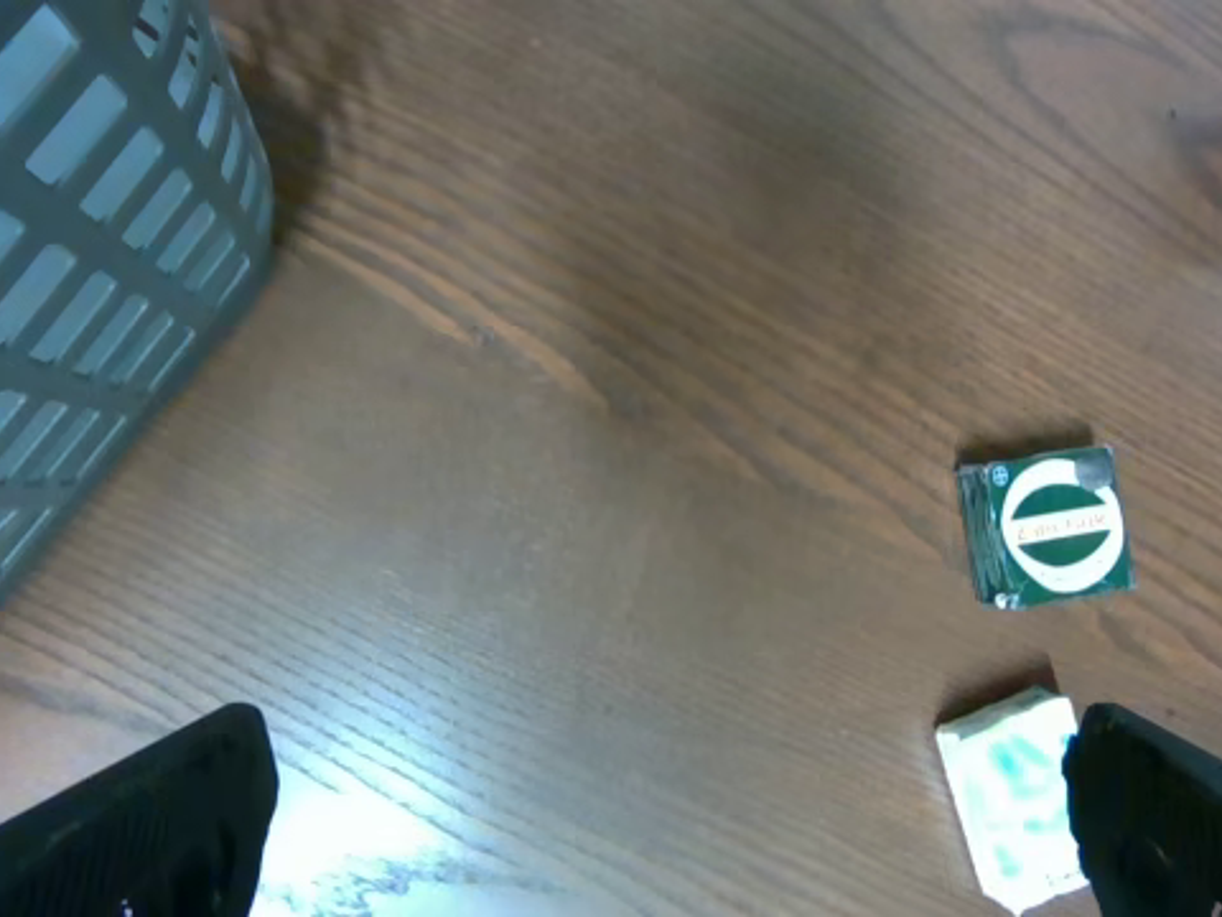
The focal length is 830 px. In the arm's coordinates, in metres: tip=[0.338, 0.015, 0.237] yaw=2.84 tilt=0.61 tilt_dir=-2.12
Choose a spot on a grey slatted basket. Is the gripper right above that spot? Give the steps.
Grey slatted basket: at (59, 177)
Going straight down, the gripper lands at: (552, 623)
Offset right in the picture ≈ -0.114 m
Offset up in the picture ≈ 0.102 m
Picture right, in the arm's axes = (cos(yaw), sin(yaw)) = (cos(2.84), sin(2.84)) = (-0.955, 0.297)
Picture up, in the arm's axes = (-sin(yaw), cos(yaw)) = (-0.297, -0.955)
Move = offset right · picture right + offset up · picture up = -0.114 · (-0.955, 0.297) + 0.102 · (-0.297, -0.955) = (0.079, -0.131) m
New position = tip + move = (0.338, 0.015) + (0.079, -0.131) = (0.417, -0.116) m
Distance to move = √(0.079² + (-0.131)²) = 0.153 m
Lined up (within 0.02 m)? 0.153 ≥ 0.02, so no
